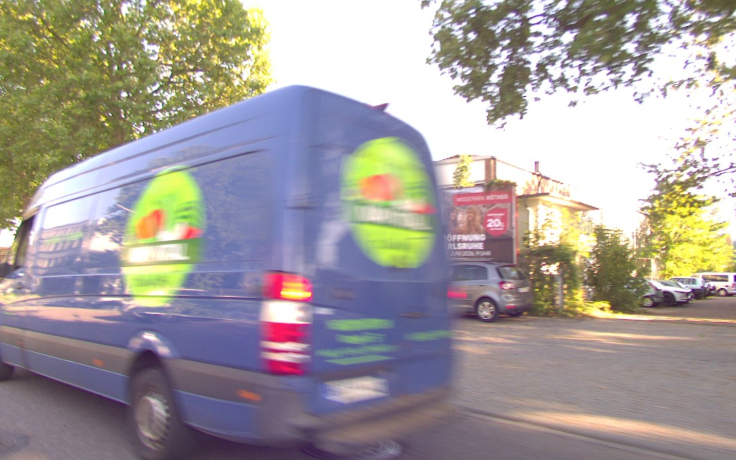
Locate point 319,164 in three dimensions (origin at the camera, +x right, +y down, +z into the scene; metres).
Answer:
(-0.26, -0.35, 2.83)

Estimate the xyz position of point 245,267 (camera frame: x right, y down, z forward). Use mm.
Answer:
(-739, 221, 3077)

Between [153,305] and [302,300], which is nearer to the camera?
[302,300]

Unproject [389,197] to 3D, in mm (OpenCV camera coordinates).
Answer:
(102, -149, 2450)

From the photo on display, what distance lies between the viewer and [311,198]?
2828 millimetres

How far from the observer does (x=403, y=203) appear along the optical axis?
7.96 feet

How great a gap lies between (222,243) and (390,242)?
1.37 meters

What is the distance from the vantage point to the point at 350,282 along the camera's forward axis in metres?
2.55

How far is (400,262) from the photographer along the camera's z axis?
2321 mm

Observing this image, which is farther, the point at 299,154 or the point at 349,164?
the point at 299,154

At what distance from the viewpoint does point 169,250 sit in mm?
3683

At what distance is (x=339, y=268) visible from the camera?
2.59 metres

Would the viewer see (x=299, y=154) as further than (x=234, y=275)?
No

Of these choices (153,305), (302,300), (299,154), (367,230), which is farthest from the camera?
(153,305)

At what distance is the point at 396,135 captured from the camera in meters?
2.52

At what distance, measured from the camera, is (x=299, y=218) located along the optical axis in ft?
9.27

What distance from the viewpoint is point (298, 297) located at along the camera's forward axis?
8.76ft

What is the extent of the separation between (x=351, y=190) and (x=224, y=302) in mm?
1122

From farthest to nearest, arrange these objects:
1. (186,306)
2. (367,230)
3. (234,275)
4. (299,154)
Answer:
(186,306) → (234,275) → (299,154) → (367,230)

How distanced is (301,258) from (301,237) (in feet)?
0.39

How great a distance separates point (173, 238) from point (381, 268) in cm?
198

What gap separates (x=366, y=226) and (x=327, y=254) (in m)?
0.29

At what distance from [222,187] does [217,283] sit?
2.08ft
